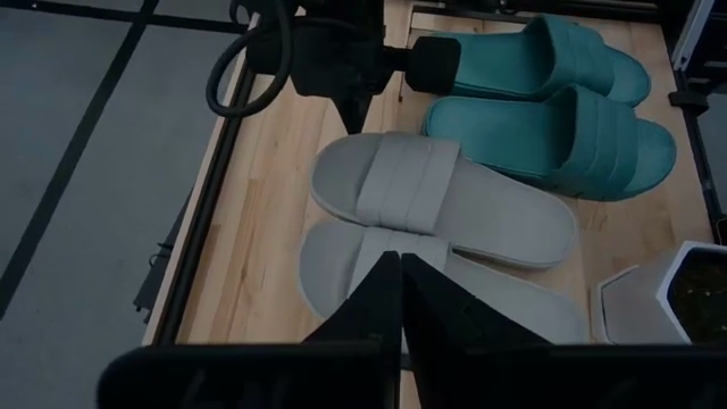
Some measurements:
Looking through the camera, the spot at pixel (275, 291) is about 49.3 cm away.
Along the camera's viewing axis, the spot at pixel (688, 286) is 36.6 cm out.
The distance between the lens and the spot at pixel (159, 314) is 46.8 cm.
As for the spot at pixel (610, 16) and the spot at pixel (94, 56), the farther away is the spot at pixel (94, 56).
